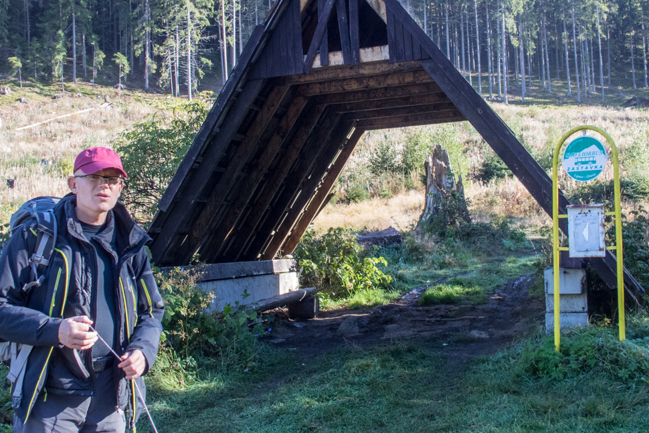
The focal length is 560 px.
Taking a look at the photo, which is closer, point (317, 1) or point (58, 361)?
point (58, 361)

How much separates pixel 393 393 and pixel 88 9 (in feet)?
178

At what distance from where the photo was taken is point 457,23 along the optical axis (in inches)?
2131

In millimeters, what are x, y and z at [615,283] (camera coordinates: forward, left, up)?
(5418, -2834, -650)

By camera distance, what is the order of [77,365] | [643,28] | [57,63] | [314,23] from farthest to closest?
1. [643,28]
2. [57,63]
3. [314,23]
4. [77,365]

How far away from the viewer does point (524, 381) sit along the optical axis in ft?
16.7

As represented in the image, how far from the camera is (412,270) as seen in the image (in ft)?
43.7

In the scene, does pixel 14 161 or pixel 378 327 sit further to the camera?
pixel 14 161

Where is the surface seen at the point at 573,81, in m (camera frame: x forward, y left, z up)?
(58.94, -26.57, 14.33)

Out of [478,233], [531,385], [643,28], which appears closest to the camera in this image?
[531,385]

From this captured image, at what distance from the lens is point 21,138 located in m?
33.0

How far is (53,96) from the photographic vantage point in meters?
43.4

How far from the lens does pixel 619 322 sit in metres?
4.91

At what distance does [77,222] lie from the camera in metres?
2.61

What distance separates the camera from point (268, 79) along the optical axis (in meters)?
7.15

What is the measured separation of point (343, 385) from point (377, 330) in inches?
101

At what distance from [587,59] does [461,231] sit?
45451mm

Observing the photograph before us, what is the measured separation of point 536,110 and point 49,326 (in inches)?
1767

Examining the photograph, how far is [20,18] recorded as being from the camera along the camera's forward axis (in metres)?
49.1

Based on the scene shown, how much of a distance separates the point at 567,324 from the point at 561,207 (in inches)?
47.3

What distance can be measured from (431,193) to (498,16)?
37685mm

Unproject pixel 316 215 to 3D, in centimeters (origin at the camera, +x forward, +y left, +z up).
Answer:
(989, 14, 2)

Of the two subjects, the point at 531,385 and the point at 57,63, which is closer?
the point at 531,385
